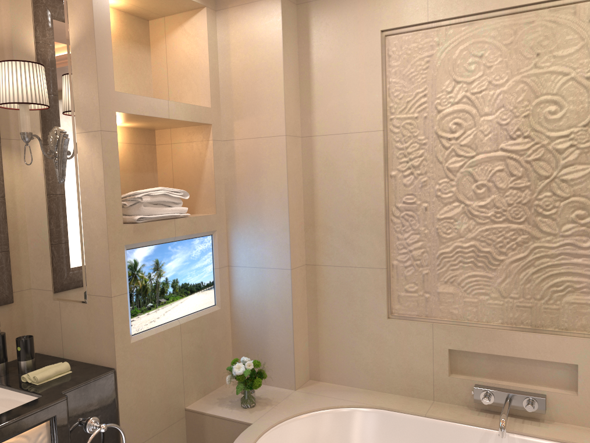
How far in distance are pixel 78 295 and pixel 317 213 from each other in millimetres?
1146

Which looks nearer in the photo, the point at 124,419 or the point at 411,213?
the point at 124,419

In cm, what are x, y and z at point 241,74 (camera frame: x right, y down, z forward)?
(-26, -72, 253)

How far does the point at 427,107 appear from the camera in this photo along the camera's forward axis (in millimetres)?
2283

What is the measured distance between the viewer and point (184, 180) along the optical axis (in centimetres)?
266

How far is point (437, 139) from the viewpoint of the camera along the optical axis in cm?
228

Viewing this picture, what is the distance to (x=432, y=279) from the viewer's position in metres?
2.34

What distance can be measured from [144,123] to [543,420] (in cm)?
218

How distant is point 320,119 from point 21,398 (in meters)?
1.71

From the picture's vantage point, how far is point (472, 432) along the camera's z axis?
2122 mm

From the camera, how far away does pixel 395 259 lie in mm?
2413

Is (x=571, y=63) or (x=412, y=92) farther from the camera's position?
(x=412, y=92)

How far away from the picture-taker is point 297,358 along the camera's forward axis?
8.35 ft

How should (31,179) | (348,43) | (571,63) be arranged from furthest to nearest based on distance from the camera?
(348,43)
(31,179)
(571,63)

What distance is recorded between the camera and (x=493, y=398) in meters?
2.18

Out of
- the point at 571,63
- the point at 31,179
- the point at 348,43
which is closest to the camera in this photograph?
the point at 571,63

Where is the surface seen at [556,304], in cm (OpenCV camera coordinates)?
(107, 34, 210)

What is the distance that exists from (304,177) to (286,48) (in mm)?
622

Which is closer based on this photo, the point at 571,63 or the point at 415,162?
the point at 571,63

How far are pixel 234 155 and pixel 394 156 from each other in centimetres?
79

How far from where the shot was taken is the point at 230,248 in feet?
8.69

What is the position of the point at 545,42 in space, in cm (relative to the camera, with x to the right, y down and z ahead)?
(99, -71, 204)

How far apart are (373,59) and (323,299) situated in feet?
3.85
